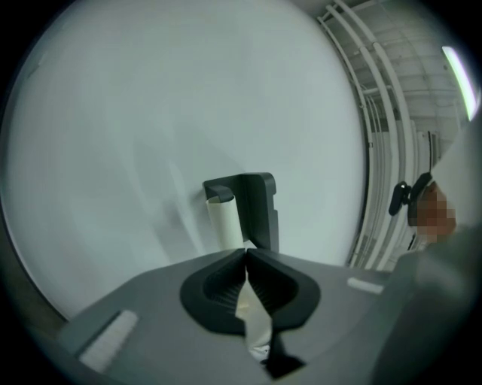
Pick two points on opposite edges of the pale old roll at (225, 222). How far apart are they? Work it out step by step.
Physical size ≈ 3.8 cm
Opposite edges: (212, 225), (239, 220)
Size in the image = √((239 − 212)² + (225 − 220)²) = 27 px
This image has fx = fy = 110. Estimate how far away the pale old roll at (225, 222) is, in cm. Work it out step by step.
Depth = focal length × physical size ÷ size in the image = 110 × 3.8 ÷ 27 = 15.5 cm
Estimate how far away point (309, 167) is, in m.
0.29
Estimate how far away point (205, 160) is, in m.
0.21
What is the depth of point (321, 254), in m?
0.40
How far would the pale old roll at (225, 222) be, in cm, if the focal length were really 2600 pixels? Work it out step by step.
Depth = focal length × physical size ÷ size in the image = 2600 × 3.8 ÷ 27 = 365.9 cm
